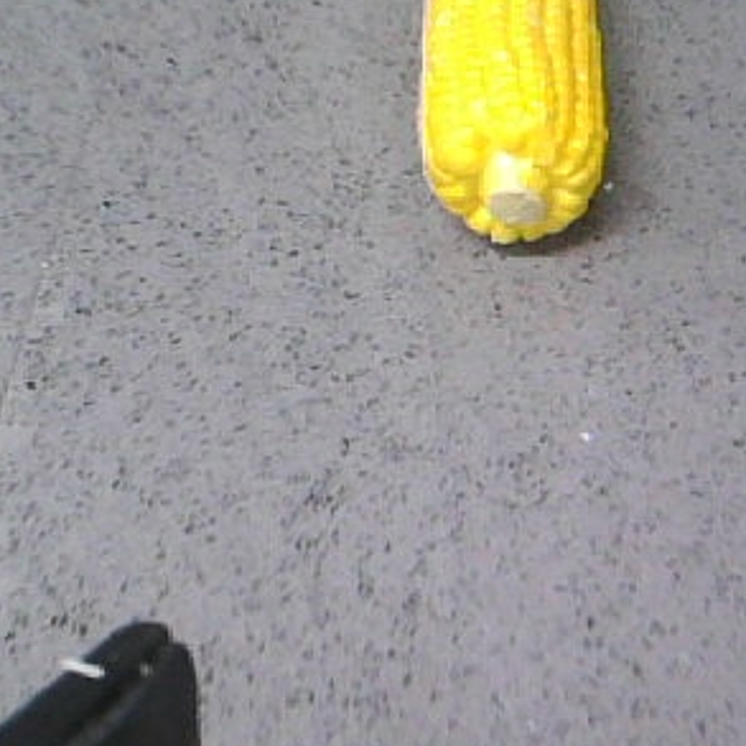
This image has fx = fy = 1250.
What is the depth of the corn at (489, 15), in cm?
34.2
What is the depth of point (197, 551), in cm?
29.8
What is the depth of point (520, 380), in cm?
32.4
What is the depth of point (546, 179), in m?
0.318
